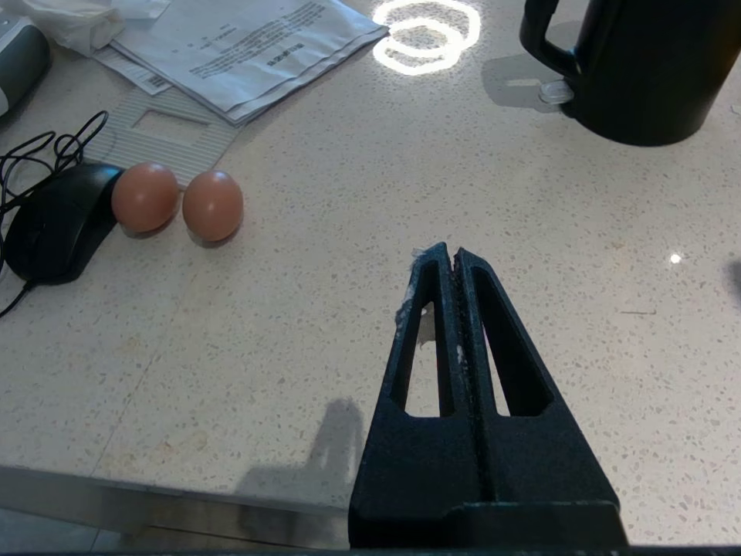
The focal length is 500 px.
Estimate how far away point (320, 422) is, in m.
0.32
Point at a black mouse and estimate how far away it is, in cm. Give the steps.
Location: (62, 222)
Opposite edges: (22, 279), (101, 163)
Apparent size = √((101 − 22)² + (279 − 163)²) = 140 px
Real size ≈ 10.9 cm
Depth = focal length × real size / apparent size = 500 × 10.9 / 140 = 38.9 cm
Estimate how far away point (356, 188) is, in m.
0.43
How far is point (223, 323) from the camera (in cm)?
36.2
